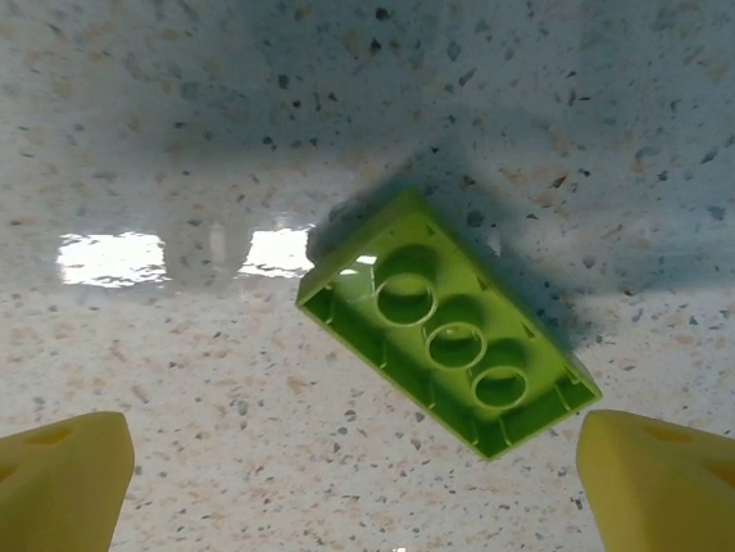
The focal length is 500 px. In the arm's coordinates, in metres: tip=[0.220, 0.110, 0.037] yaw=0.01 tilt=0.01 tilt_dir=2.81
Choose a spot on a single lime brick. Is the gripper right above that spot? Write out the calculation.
Single lime brick: at (447, 340)
Where the gripper would land: (353, 338)
Error right in the picture: about 0.021 m
Error up in the picture: about 0.005 m
Picture right, in the arm's axes = (cos(yaw), sin(yaw)) = (cos(0.01), sin(0.01)) = (1.000, 0.010)
Picture up, in the arm's axes = (-sin(yaw), cos(yaw)) = (-0.010, 1.000)
Move = error right * picture right + error up * picture up = 0.021 * (1.000, 0.010) + 0.005 * (-0.010, 1.000) = (0.021, 0.005) m
Goal = tip + move = (0.220, 0.110) + (0.021, 0.005) = (0.241, 0.115) m
Distance to move = sqrt(0.021^2 + 0.005^2) = 0.022 m
Lined up (within 0.02 m)? 0.022 >= 0.02, so no
